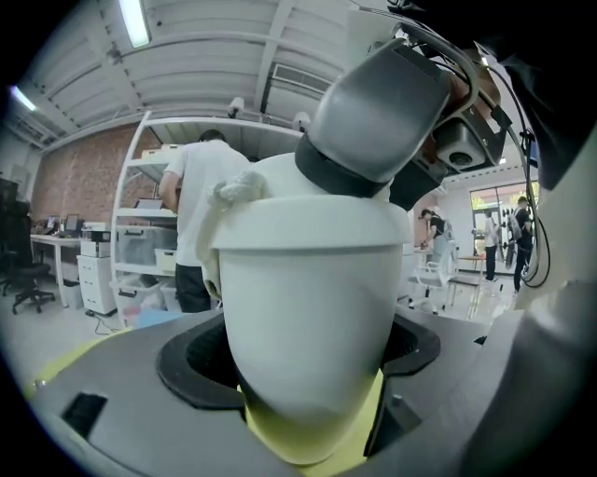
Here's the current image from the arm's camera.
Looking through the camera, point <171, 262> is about 75.7 centimetres away.
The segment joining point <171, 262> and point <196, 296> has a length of 46.5 centimetres.
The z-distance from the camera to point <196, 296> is 54.8 centimetres.
